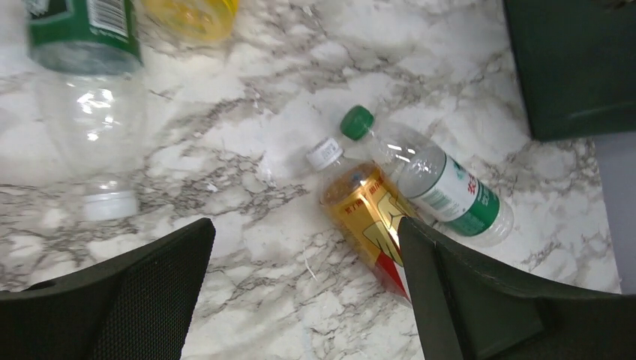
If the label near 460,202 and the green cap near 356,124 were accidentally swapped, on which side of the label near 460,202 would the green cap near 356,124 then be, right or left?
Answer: right
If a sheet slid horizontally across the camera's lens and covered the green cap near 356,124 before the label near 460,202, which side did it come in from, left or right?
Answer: left
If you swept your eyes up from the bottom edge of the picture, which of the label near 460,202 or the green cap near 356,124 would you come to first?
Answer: the label
